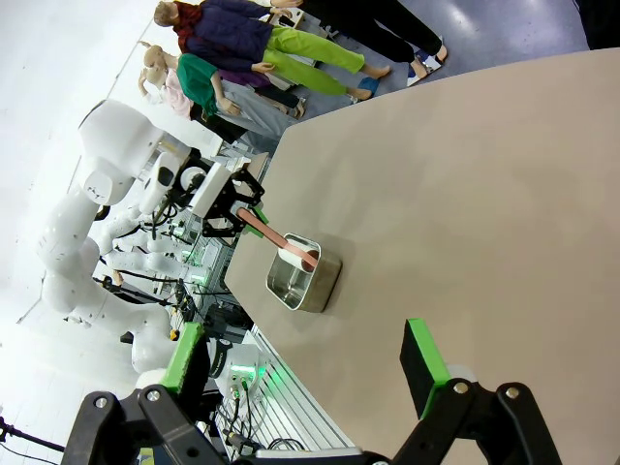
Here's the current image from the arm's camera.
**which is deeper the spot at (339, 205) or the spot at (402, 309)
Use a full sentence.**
Between the spot at (339, 205) and the spot at (402, 309), the one lying at greater depth is the spot at (339, 205).

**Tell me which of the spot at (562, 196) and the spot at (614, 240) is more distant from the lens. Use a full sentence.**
Of the spot at (562, 196) and the spot at (614, 240), the one sitting further away is the spot at (562, 196).

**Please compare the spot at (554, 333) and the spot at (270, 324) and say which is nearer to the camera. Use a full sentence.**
In the depth comparison of the spot at (554, 333) and the spot at (270, 324), the closer one is the spot at (554, 333).

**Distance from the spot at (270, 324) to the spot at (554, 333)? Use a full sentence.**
The vector from the spot at (554, 333) to the spot at (270, 324) has a length of 614 mm.

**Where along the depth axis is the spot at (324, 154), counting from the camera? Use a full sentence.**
The z-distance from the camera to the spot at (324, 154) is 861 mm.

